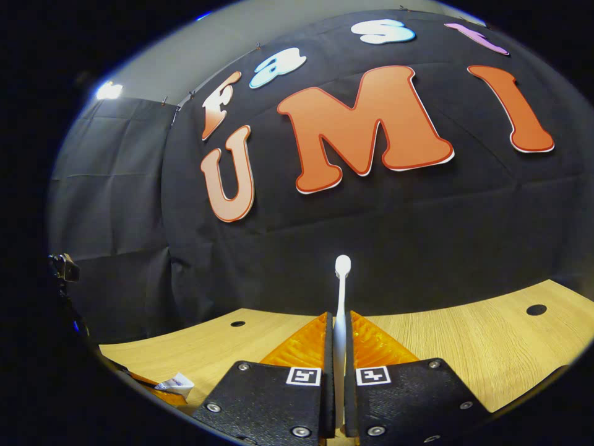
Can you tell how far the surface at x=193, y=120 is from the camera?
Roughly 769 mm.
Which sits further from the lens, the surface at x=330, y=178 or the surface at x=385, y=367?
The surface at x=330, y=178 is further.
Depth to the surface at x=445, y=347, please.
It's about 213 mm away.
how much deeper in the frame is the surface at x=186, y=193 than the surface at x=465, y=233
476 mm, approximately.
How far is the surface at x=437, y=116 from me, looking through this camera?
I'd estimate 274 mm.
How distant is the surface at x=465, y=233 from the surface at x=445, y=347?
I'd say 270 mm.
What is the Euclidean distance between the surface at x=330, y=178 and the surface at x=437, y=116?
Straight line: 294 mm.
